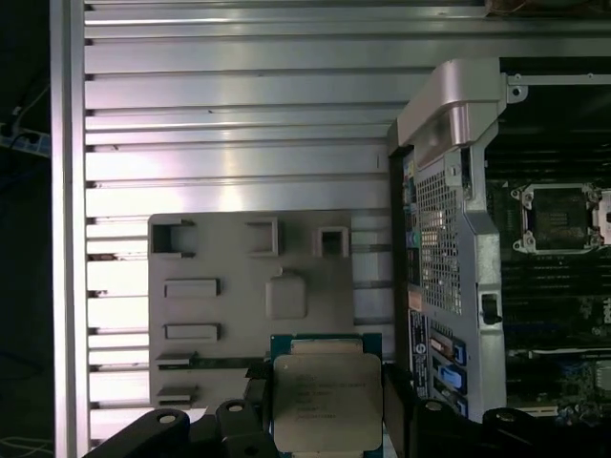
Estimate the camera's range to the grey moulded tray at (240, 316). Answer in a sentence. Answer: The camera sees the grey moulded tray at (240, 316) at a depth of 0.402 meters.
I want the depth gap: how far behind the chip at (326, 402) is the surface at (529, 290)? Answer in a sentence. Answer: Relative to the chip at (326, 402), the surface at (529, 290) is further back by 0.255 meters.
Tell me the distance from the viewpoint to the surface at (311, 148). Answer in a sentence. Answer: In camera coordinates, the surface at (311, 148) has a depth of 0.417 meters.
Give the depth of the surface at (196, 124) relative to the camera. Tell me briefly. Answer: The surface at (196, 124) is at a depth of 0.414 meters.
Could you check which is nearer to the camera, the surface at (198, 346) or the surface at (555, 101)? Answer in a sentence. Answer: Checking the surface at (198, 346) against the surface at (555, 101), the one with less depth is the surface at (555, 101).
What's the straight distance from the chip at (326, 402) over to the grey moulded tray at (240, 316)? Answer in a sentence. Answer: Measured in 3D, the distance from the chip at (326, 402) to the grey moulded tray at (240, 316) is 0.272 meters.
